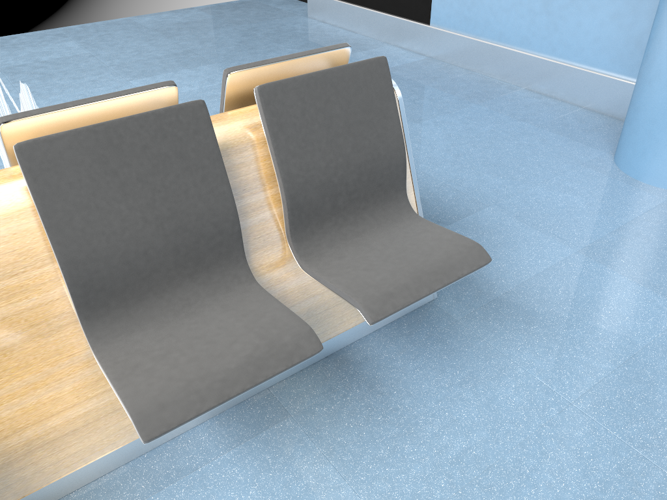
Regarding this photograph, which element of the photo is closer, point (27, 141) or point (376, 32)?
point (27, 141)

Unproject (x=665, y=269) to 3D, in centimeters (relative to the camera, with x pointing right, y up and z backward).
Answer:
(138, -8, -240)

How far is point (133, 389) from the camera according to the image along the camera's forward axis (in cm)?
137

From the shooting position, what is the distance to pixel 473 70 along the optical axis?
4.55 meters

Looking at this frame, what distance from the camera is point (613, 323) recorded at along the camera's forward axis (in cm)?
214

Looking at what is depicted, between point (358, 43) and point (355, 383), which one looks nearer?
point (355, 383)

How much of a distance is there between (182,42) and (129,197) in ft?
14.2

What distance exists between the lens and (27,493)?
1532mm

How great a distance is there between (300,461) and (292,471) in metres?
0.04

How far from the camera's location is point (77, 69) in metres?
4.71

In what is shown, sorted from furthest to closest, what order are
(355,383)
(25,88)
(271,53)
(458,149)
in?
(271,53) > (458,149) > (25,88) > (355,383)

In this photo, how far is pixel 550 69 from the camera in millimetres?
3996

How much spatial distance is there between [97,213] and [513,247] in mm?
1766

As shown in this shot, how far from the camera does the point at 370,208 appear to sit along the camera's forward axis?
77.9 inches

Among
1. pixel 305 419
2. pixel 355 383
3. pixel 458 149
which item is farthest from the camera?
pixel 458 149

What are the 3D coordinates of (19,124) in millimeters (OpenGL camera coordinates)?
(-815, 328, -1502)

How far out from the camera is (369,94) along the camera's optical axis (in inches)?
73.7

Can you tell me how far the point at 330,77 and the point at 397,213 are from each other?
20.8 inches

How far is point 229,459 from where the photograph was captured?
1.67m

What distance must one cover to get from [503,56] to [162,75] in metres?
2.62

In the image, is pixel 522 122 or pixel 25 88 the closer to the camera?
pixel 25 88

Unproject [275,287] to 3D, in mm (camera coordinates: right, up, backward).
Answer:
(-186, -121, -1860)

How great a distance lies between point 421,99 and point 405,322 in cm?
236
